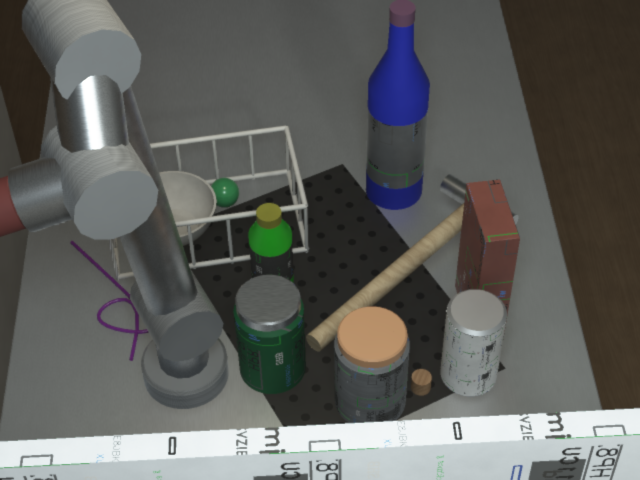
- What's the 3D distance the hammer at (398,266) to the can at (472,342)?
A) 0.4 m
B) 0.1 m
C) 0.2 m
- C
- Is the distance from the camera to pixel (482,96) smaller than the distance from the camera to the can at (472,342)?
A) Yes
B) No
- B
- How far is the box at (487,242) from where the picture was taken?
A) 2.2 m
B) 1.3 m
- B
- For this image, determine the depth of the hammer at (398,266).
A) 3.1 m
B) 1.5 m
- B
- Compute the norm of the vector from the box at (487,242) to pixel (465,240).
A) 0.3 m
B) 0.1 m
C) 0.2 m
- B
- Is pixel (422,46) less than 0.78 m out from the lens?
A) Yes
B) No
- B
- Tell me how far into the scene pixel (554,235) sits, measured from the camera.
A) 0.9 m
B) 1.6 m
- B
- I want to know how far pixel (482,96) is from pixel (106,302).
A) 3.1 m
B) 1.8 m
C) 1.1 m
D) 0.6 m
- D
